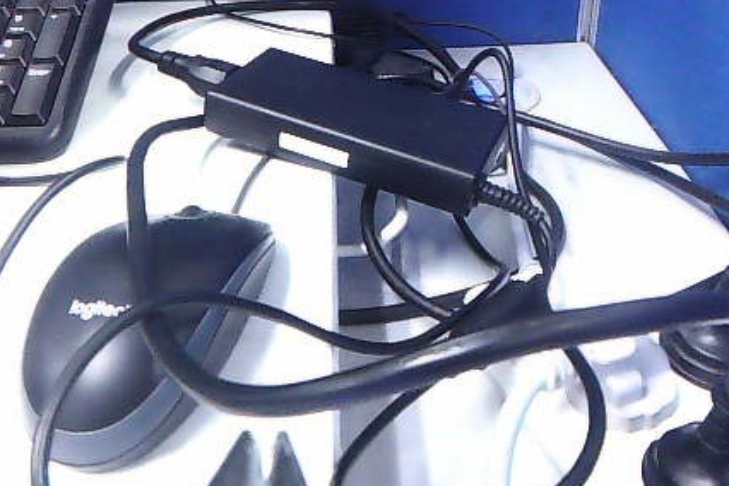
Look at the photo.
Zoomed in at the top of this image and scrolling down, which of the power adapter seen at (x=360, y=124) or the grey mouse seen at (x=91, y=373) comes into view first?
=> the power adapter
Which would a lidar pulse from the camera bounce back from later: the power adapter seen at (x=360, y=124) or the grey mouse seen at (x=91, y=373)?
=> the power adapter
Supposing the image were spun a quarter turn twice, would the power adapter seen at (x=360, y=124) lie to the right or left of the grey mouse seen at (x=91, y=373)?
=> left
If you're looking at the grey mouse seen at (x=91, y=373) in the image and want to look at the power adapter seen at (x=360, y=124) next, which way do you shift your gaze, right or left?
=> right
